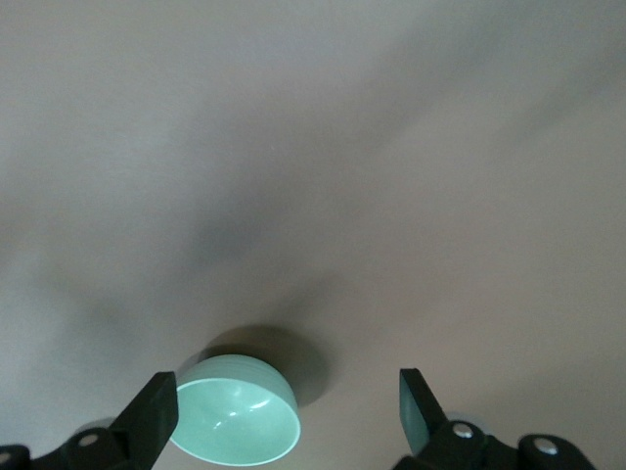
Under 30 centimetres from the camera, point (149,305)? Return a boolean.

False

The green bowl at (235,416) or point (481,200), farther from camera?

The green bowl at (235,416)

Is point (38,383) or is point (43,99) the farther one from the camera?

Point (38,383)

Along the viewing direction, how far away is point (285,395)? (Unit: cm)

33.7 centimetres

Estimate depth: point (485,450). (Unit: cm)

9.7 centimetres

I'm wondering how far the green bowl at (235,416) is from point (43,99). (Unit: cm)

33.3 centimetres

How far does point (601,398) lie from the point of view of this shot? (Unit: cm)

39.6 centimetres

